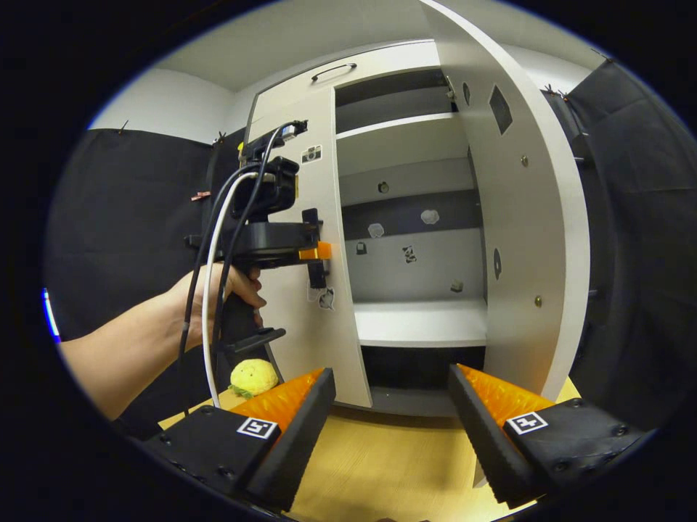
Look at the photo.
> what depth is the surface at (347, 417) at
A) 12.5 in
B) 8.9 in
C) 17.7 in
C)
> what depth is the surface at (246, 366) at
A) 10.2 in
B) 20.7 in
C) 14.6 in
B)
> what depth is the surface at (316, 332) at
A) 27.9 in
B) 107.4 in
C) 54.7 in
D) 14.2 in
D)
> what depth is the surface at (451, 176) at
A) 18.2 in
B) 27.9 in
A)
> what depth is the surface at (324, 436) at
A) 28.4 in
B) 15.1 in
B)
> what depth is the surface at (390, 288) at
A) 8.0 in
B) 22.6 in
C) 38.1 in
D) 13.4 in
B)
